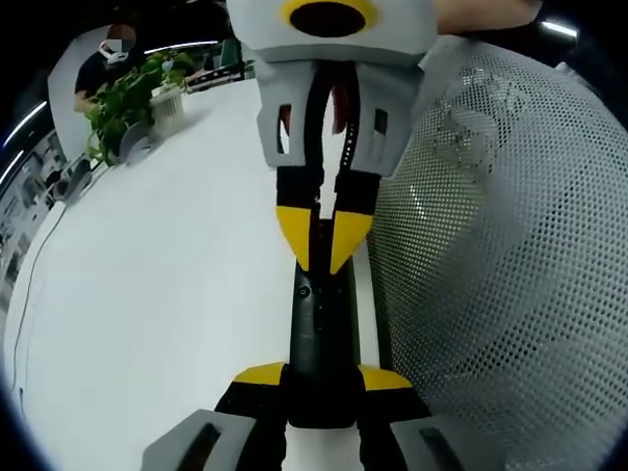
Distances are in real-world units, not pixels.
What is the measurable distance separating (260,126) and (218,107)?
644 mm

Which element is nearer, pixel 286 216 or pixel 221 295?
pixel 286 216

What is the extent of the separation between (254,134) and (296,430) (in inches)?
16.02

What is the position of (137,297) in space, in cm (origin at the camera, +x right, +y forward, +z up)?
(-16.4, 14.9, -5.2)

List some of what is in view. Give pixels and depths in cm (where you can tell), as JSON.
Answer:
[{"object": "black remote control", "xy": [320, 337], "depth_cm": 11.8}, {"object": "person", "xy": [102, 62]}, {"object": "plain white table", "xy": [166, 291], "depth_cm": 15.4}, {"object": "white mesh-patterned fabric", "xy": [500, 249]}, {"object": "white ribbed pot", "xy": [168, 105], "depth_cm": 38.8}, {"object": "leafy green plant", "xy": [121, 98]}]

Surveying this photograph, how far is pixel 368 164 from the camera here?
105mm

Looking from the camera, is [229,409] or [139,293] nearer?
[229,409]

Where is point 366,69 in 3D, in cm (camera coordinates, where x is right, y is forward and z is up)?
(2.4, 8.2, 8.2)

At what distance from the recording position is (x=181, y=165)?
30.3 cm

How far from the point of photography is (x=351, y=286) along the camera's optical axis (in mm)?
146

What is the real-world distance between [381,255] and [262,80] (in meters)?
0.16

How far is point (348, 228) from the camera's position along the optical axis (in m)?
0.12

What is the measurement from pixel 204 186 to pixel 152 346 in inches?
7.75

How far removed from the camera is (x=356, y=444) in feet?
0.27

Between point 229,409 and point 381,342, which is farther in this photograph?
point 381,342

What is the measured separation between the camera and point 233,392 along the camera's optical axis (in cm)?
6.7

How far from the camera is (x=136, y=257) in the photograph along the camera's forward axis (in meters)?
0.18

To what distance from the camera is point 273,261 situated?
0.17m
